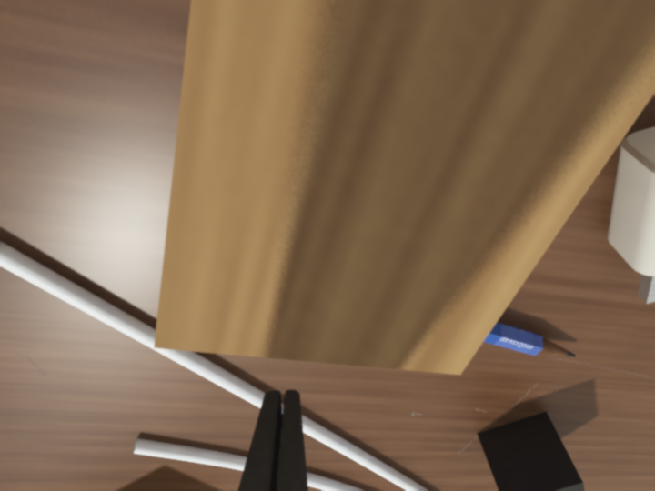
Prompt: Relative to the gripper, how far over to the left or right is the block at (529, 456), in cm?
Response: Approximately 8.3 cm right.

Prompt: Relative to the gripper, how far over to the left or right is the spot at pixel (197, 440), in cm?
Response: Approximately 3.4 cm left.

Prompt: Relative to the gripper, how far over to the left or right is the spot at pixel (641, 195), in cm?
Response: Approximately 7.9 cm right.

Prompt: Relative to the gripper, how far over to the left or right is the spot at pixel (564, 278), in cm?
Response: Approximately 7.8 cm right.

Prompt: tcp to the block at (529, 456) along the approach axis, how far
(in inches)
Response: About 1.5 in.

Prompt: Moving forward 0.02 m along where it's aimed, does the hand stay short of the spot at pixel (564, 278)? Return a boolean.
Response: true

